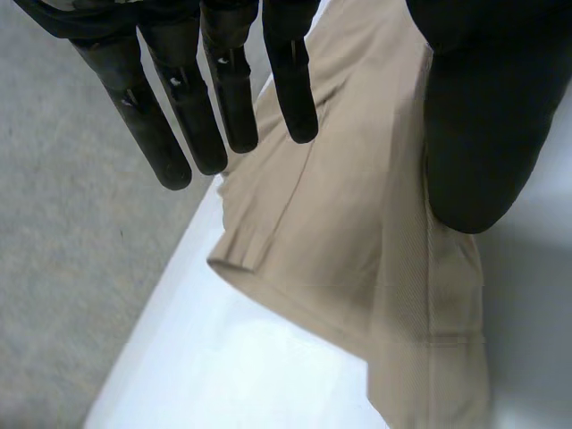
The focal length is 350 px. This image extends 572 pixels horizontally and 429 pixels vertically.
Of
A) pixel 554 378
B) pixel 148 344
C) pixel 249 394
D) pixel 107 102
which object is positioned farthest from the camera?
pixel 107 102

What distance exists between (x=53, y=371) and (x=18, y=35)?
0.552m

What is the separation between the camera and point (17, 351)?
570 mm

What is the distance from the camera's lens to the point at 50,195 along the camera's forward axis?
22.77 inches

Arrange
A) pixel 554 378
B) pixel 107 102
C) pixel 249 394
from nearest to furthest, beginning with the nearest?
pixel 554 378 < pixel 249 394 < pixel 107 102

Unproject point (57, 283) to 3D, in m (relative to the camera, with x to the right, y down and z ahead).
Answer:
(-0.388, 0.112, 0.589)

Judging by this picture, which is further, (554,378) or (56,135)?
(56,135)

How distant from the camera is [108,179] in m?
0.616

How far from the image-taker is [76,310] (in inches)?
23.79

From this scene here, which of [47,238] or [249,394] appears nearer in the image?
[249,394]

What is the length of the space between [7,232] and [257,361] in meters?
0.499

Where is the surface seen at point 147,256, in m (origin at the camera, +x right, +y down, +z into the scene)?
(-0.259, 0.074, 0.653)

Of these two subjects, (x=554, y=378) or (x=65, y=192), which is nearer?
(x=554, y=378)

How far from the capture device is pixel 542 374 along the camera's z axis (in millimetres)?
162

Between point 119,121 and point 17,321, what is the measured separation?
373mm

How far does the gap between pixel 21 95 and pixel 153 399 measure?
50.8 cm

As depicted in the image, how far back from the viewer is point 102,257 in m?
0.618

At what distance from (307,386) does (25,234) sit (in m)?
0.547

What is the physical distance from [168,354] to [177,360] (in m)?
0.034

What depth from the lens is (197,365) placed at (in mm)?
377

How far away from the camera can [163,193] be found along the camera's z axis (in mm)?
658

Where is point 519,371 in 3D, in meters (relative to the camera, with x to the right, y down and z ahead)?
(0.114, 0.075, 0.170)

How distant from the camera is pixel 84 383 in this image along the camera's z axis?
2.021ft
